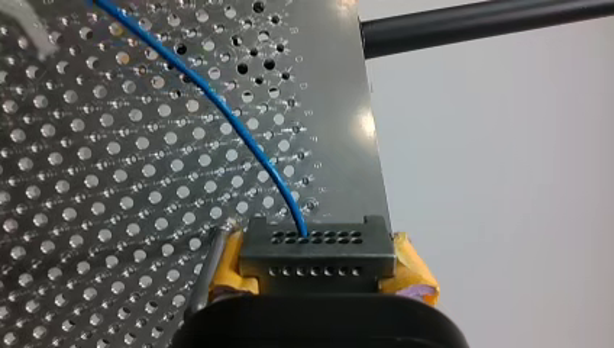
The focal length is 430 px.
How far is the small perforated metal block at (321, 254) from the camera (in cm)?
11.2
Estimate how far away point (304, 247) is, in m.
0.117
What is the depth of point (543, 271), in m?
0.389
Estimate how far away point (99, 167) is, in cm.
31.3
